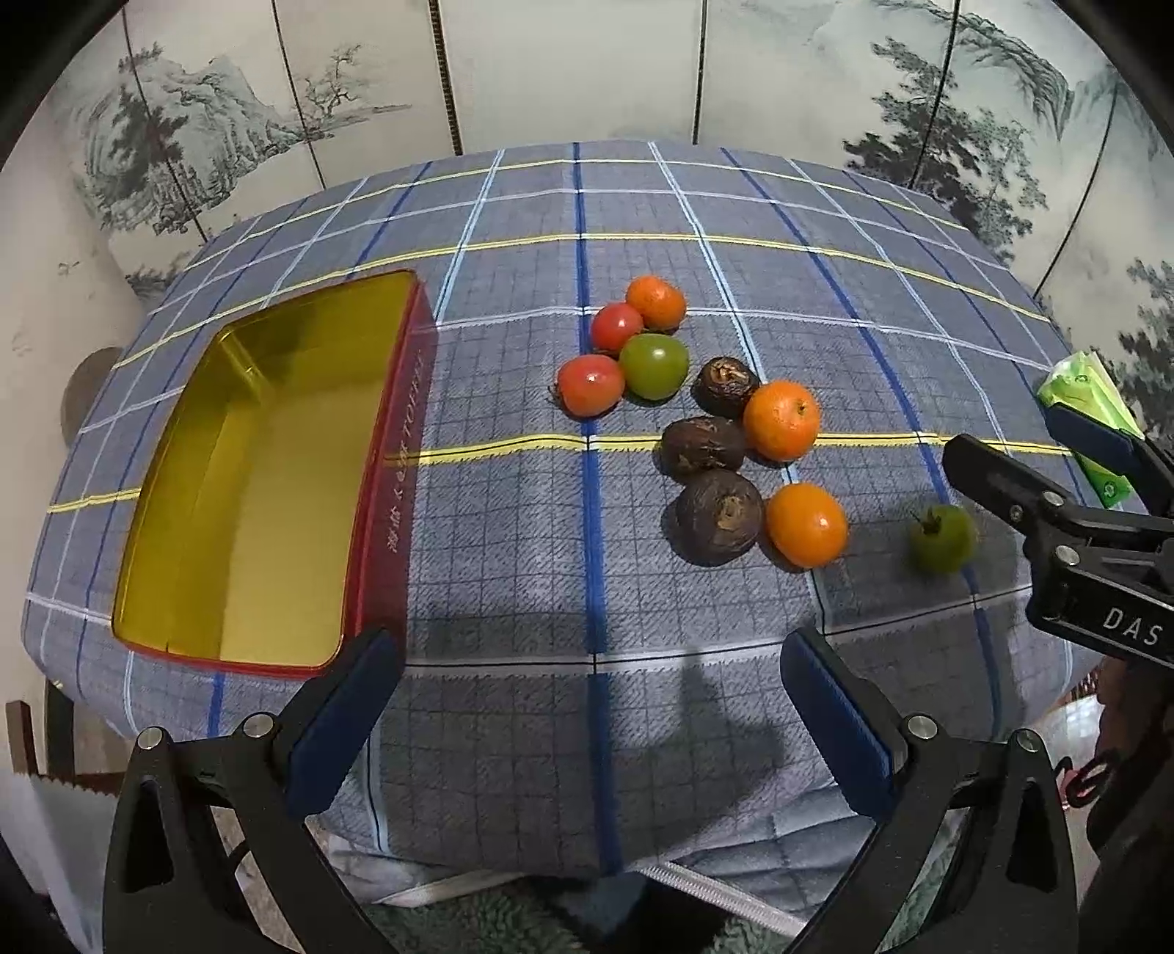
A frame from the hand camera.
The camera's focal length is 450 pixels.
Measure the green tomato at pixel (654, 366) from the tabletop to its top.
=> 3.1 cm
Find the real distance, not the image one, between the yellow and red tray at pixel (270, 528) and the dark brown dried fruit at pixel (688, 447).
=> 22.9 cm
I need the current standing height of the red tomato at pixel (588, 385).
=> 2.7 cm
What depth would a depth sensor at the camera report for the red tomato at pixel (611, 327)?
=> 24.0 cm
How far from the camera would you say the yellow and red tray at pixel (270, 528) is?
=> 20.9 cm
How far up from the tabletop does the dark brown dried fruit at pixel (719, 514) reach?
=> 3.1 cm
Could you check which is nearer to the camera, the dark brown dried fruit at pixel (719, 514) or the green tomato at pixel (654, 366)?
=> the dark brown dried fruit
